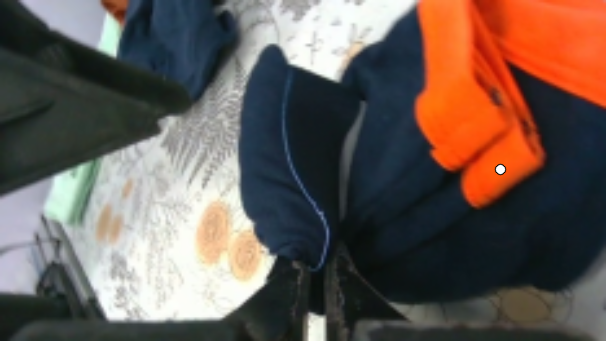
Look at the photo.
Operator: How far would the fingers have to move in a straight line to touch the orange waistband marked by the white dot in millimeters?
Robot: approximately 71 mm
